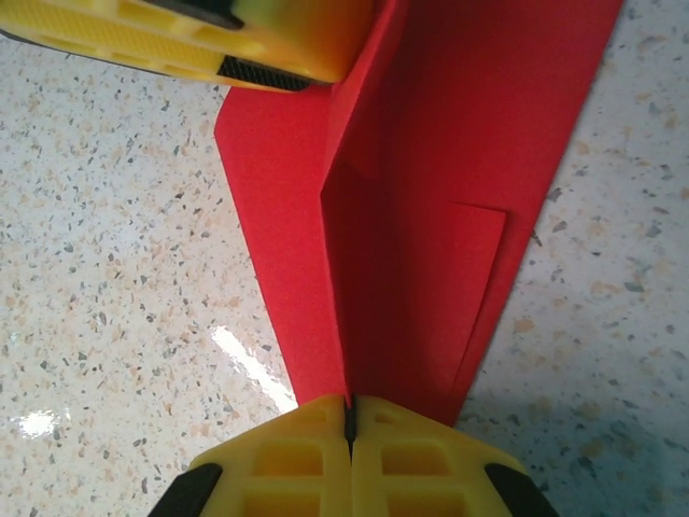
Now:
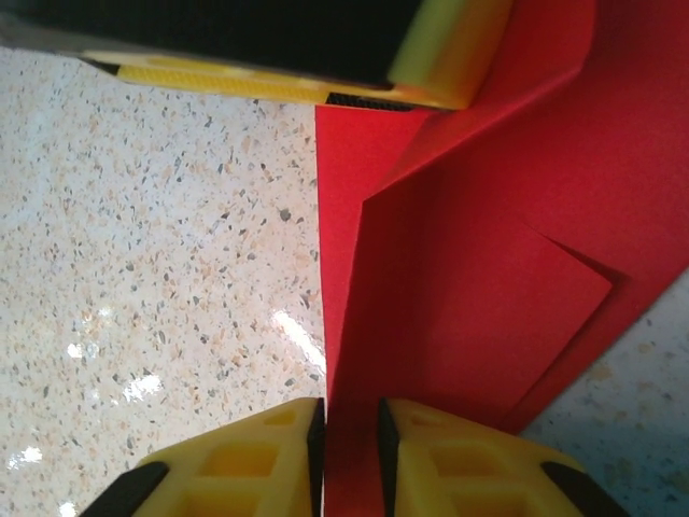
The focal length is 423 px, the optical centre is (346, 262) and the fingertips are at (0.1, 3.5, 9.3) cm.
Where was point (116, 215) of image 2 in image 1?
[56, 196]
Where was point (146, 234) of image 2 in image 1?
[90, 214]
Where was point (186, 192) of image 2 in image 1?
[138, 173]
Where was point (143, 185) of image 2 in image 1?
[89, 166]
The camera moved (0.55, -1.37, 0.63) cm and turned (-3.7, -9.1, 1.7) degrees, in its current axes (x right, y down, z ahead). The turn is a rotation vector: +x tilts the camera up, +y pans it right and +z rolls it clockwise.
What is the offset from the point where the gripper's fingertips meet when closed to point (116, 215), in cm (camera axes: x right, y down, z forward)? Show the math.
In image 1: (56, 196)
Lens distortion: small
Without the rotation = (56, 196) rotated by (3.7, 9.1, -1.7) degrees = (141, 182)
Parallax in y = 182 - 215 = -33 px
Pixels from centre = 182 - 262 = -80 px
Depth = (focal length * move down - pixels from centre * move ahead) / parallax = (423 * (-1.37) - (-80) * 0.63) / (-33) = (-579.51 - (-50.4)) / (-33) = -529.11 / (-33) = 16.0 cm
Right of the camera = (x - centre x) * depth / focal length = (116 - 346) * 16.0 / 423 = -8.7 cm
Down from the camera = (y - centre y) * depth / focal length = (215 - 262) * 16.0 / 423 = -1.8 cm
From the fingertips = (right, down, depth) - fingertips = (-8.7, -1.8, 16.0) - (0.1, 3.5, 9.3) = (-8.8, -5.3, 6.7) cm
Between the fingers? no
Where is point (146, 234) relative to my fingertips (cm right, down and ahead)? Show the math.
In image 1: (90, 214)
Lens distortion: small
Without the rotation = (90, 214) rotated by (3.7, 9.1, -1.7) degrees = (171, 197)
Parallax in y = 197 - 234 = -37 px
Pixels from centre = 197 - 262 = -65 px
Depth = (focal length * move down - pixels from centre * move ahead) / parallax = (423 * (-1.37) - (-65) * 0.63) / (-37) = (-579.51 - (-40.95)) / (-37) = -538.56 / (-37) = 14.6 cm
Right of the camera = (x - centre x) * depth / focal length = (146 - 346) * 14.6 / 423 = -6.9 cm
Down from the camera = (y - centre y) * depth / focal length = (234 - 262) * 14.6 / 423 = -1.0 cm
From the fingertips = (right, down, depth) - fingertips = (-6.9, -1.0, 14.6) - (0.1, 3.5, 9.3) = (-7.0, -4.5, 5.3) cm
Between the fingers? no
